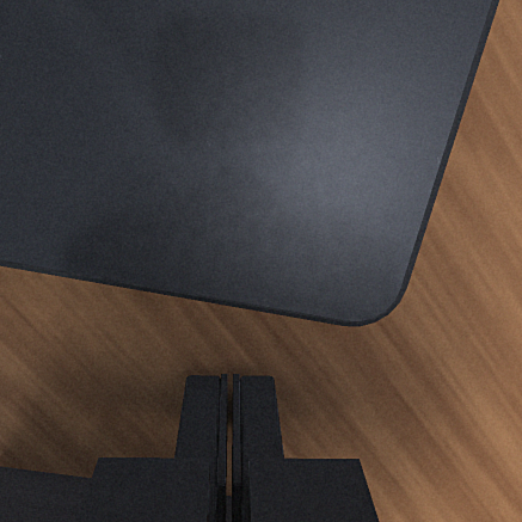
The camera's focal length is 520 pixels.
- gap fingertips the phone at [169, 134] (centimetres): 6
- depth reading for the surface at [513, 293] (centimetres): 11
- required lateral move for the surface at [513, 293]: right
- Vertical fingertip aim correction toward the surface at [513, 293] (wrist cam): up
